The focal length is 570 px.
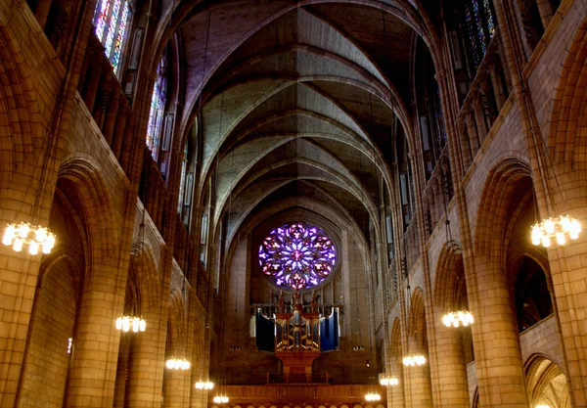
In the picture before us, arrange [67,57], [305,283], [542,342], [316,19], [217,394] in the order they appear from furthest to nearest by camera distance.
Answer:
[305,283] > [217,394] > [316,19] > [542,342] > [67,57]

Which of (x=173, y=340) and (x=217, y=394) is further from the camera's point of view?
(x=217, y=394)

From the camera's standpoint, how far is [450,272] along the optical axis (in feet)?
65.7

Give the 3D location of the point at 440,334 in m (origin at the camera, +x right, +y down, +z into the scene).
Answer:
(5.25, 4.64, 20.31)

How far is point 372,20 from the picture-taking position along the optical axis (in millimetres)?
23812

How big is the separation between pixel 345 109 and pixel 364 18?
248 inches

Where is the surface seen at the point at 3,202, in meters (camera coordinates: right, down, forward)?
(-5.32, -0.04, 10.45)

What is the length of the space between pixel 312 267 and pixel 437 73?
22529 mm

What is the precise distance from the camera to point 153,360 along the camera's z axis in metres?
18.8

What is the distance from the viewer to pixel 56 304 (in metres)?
19.7

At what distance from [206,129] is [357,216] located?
13997 millimetres

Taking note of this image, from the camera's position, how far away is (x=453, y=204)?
1859cm

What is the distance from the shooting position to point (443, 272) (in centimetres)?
2033

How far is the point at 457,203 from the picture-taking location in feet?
57.6

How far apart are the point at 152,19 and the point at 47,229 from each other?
11.1m

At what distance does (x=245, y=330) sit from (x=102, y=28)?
24911mm

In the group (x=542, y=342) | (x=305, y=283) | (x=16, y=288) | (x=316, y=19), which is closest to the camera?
(x=16, y=288)

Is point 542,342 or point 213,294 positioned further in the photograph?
point 213,294

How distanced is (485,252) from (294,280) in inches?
955

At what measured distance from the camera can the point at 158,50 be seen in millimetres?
19422

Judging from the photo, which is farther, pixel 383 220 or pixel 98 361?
pixel 383 220

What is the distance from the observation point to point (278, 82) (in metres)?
28.8

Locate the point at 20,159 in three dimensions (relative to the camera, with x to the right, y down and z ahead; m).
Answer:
(-5.19, -0.84, 10.82)
